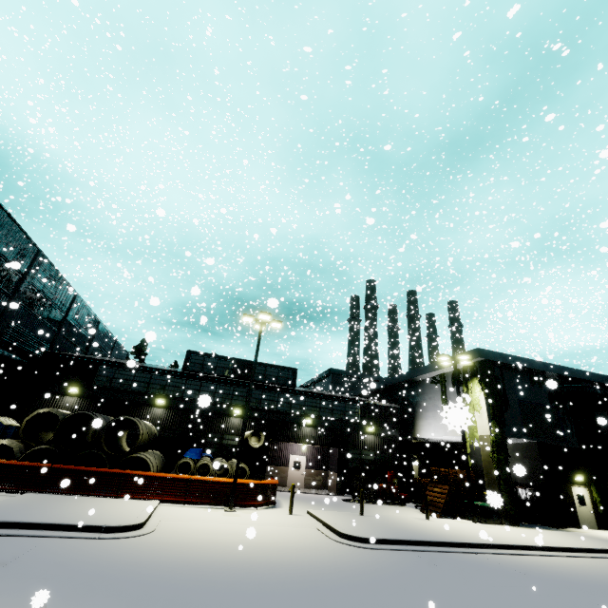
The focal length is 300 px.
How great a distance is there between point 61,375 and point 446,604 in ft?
86.4

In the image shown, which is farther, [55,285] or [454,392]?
[55,285]

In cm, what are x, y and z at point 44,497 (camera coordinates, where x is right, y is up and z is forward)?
(-1076, -800, 1259)

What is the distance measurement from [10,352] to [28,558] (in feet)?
74.6

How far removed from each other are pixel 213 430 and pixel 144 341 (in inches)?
1304

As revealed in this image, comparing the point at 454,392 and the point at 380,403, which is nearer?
the point at 454,392

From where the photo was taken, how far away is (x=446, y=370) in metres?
25.3

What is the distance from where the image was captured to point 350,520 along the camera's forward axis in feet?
48.0

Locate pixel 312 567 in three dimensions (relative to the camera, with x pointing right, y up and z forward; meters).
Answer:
(0.23, -7.64, 8.81)

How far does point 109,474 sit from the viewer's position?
1409 cm

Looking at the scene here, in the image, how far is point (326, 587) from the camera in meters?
7.59

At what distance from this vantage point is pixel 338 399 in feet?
91.6

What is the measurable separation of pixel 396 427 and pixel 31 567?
87.6 feet

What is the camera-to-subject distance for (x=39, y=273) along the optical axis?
24.8m

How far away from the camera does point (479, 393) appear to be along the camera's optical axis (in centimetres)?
2133

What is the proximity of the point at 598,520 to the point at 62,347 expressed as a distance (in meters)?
46.4

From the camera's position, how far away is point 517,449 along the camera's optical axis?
2261 cm

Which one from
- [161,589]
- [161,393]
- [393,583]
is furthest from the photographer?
[161,393]

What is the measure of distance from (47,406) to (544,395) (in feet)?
121

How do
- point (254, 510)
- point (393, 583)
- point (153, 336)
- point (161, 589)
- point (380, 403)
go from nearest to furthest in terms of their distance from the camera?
point (153, 336), point (161, 589), point (393, 583), point (254, 510), point (380, 403)

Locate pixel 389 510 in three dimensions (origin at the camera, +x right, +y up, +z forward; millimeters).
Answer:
(5546, -13477, 19828)

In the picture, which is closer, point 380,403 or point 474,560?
point 474,560

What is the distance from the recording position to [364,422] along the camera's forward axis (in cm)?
1231
